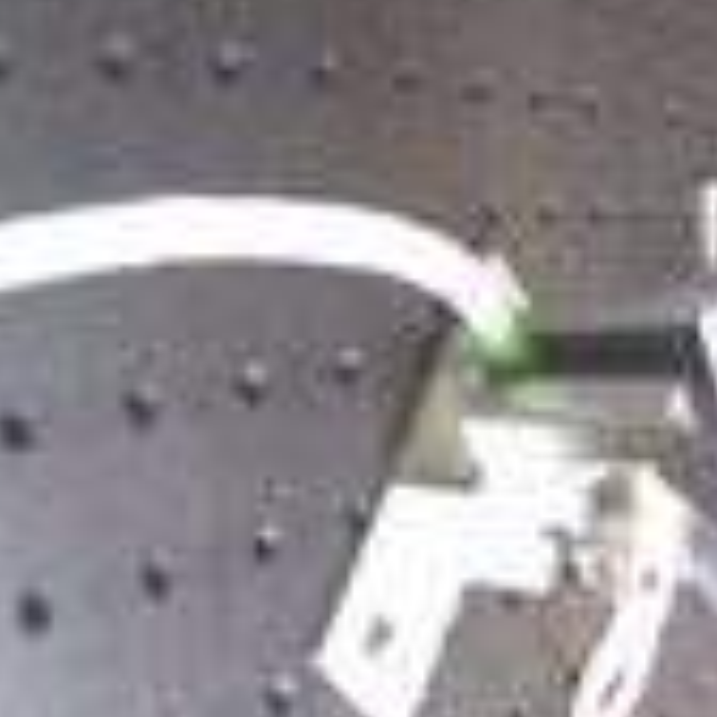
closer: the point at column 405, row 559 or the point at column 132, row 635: point at column 132, row 635
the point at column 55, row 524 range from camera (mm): 151
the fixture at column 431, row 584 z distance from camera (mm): 203
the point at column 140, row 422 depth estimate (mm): 164
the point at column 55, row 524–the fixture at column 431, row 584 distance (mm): 89
